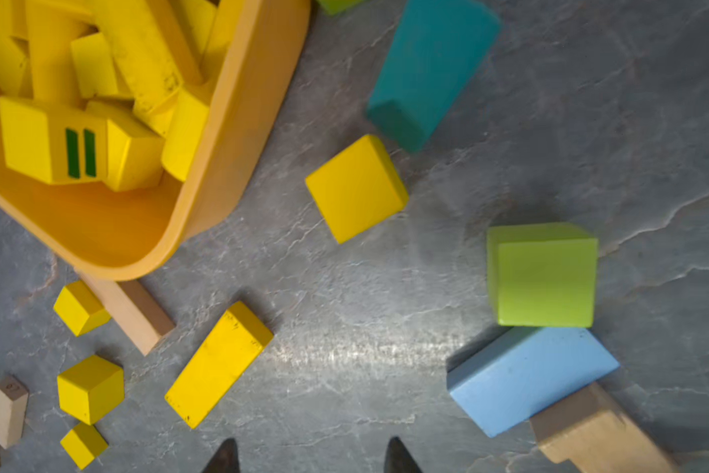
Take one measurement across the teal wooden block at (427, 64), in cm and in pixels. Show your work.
Physical size ≈ 2.9 cm
Edge pixels: (392, 42), (464, 88)
Apparent size = √((464 − 392)² + (88 − 42)²) = 85 px
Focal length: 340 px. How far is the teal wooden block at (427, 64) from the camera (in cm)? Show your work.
Distance from the camera = focal length × physical size ÷ apparent size = 340 × 2.9 ÷ 85 = 11.6 cm
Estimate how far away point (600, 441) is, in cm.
12.6
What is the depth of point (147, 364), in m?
0.25
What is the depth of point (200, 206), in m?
0.14
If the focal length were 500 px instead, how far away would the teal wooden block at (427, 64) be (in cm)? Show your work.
Distance from the camera = focal length × physical size ÷ apparent size = 500 × 2.9 ÷ 85 = 17.1 cm
